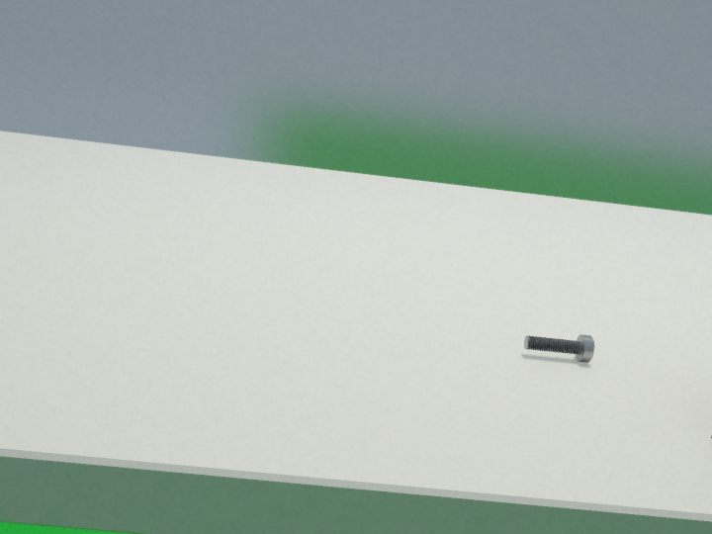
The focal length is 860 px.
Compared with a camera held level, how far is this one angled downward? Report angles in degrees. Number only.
15
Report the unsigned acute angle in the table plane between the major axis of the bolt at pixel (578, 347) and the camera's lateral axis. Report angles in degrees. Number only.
3
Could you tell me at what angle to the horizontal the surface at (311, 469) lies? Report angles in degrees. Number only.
0
